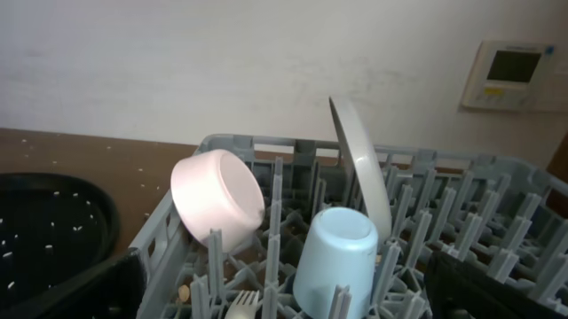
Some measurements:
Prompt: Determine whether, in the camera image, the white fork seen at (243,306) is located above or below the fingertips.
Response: below

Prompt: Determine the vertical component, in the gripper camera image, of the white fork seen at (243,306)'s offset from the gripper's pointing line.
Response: down: 16.3 cm

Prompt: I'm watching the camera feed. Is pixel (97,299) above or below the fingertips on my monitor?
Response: below

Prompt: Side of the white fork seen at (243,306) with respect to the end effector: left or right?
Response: left

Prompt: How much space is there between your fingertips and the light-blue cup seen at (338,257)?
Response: ~14.9 cm

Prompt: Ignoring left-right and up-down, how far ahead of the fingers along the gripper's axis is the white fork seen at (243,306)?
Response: ~11.3 cm

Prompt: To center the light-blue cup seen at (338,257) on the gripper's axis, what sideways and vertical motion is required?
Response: right: 4.5 cm, down: 9.6 cm

